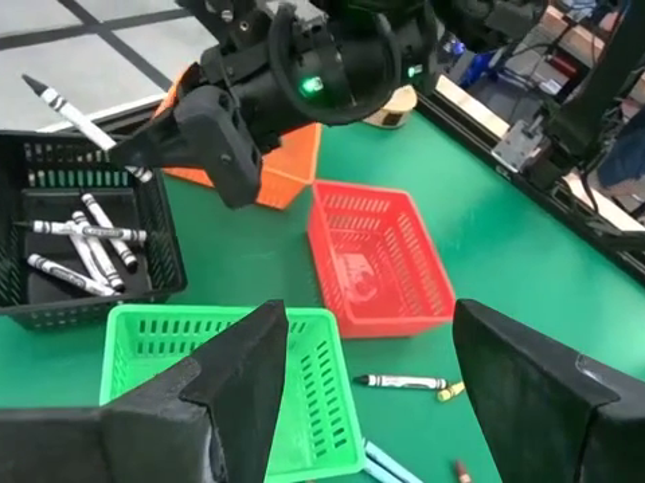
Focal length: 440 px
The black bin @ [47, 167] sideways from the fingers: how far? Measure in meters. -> 0.238 meters to the left
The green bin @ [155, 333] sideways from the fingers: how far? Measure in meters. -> 0.130 meters to the left
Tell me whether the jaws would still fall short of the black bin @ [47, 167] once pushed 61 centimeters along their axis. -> no
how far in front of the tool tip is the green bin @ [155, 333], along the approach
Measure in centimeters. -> approximately 16.0 centimeters
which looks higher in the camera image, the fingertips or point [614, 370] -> the fingertips
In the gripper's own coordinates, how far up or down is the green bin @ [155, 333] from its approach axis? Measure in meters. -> 0.101 meters down
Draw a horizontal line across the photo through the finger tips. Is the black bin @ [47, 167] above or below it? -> above
